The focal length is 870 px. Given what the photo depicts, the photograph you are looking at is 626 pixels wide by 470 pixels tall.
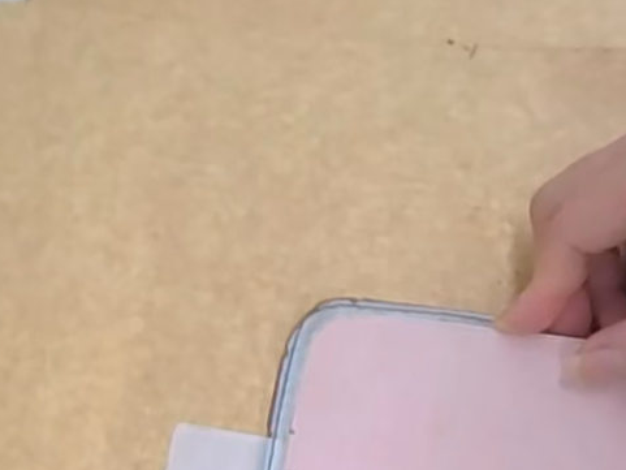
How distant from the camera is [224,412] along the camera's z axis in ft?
0.98

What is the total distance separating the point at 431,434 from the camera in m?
0.28

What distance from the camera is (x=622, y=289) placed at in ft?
0.97

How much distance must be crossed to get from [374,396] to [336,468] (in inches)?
1.06

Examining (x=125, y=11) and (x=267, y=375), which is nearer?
(x=267, y=375)

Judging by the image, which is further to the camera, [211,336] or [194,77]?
[194,77]

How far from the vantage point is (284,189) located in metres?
0.33

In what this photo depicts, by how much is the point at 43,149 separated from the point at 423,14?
0.518ft

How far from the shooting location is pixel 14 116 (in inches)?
13.70

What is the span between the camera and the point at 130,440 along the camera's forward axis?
0.29 meters

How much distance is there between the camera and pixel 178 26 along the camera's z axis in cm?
36.3

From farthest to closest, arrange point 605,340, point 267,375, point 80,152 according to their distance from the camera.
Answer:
point 80,152, point 267,375, point 605,340

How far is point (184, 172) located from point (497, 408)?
147 millimetres

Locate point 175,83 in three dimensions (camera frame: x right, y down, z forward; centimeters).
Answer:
(-5.4, -5.8, 35.2)

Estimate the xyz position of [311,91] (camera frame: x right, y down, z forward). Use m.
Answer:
(0.000, -0.055, 0.349)

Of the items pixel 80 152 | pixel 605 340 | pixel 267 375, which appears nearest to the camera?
pixel 605 340

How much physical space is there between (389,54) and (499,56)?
0.04 metres

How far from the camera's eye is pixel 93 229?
1.077 feet

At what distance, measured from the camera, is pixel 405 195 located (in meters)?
0.33

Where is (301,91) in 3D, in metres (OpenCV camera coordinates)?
(-0.004, -0.055, 0.350)

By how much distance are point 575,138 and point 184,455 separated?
18.4cm

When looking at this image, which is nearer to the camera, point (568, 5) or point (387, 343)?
point (387, 343)
